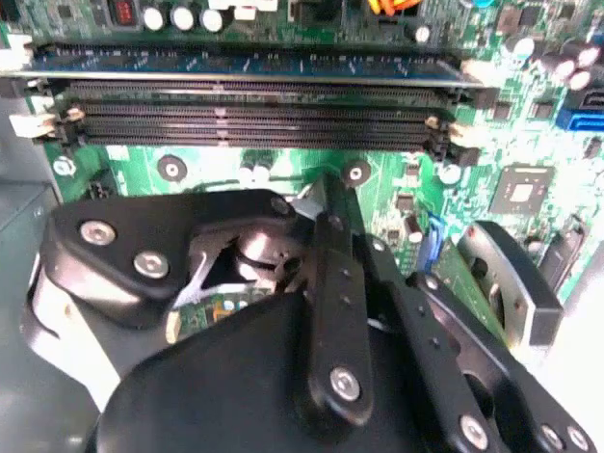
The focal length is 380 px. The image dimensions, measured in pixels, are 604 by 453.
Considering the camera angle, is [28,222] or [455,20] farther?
[28,222]

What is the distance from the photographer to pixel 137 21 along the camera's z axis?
0.119m

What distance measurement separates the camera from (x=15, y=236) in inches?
5.85

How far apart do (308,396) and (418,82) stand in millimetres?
85

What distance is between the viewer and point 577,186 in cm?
16.0

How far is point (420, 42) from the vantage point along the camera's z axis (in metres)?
0.119

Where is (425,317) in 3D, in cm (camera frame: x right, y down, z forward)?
(3.0, 2.2, 9.3)

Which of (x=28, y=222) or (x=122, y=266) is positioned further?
(x=28, y=222)

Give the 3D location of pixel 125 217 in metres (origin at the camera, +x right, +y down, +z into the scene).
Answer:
(-0.038, -0.002, 0.081)

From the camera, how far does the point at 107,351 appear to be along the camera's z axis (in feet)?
0.223

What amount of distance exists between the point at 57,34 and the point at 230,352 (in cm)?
12.6

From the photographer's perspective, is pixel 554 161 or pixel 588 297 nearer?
pixel 554 161

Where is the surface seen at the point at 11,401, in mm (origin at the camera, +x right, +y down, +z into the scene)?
(-114, 69, 148)

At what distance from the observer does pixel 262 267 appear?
11.6 centimetres

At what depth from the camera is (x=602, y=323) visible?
209 mm

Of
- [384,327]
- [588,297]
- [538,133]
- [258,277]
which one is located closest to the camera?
[384,327]

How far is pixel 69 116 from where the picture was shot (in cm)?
13.5

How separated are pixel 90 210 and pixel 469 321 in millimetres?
101

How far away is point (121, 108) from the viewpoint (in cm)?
13.5

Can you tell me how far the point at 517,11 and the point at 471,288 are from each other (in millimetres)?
94

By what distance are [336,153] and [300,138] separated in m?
0.018

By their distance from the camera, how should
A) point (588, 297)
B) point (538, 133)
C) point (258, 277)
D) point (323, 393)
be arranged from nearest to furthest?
point (323, 393)
point (258, 277)
point (538, 133)
point (588, 297)

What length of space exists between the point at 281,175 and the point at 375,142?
40 millimetres
